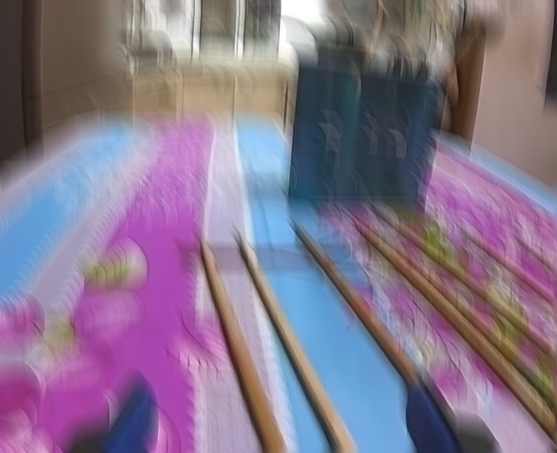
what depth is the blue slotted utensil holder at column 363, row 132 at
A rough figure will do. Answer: 364 mm.
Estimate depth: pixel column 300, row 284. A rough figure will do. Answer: 268 mm.
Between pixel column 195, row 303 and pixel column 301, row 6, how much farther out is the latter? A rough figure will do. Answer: 3057 mm.
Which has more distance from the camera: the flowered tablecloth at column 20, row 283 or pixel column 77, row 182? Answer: Pixel column 77, row 182.
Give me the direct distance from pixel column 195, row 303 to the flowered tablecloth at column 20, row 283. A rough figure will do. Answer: 124 mm.
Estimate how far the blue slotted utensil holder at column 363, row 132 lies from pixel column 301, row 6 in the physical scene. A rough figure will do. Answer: 3456 mm.
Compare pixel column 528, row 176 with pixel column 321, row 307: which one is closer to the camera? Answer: Pixel column 321, row 307.
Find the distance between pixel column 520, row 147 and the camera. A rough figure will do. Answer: 1618 mm.
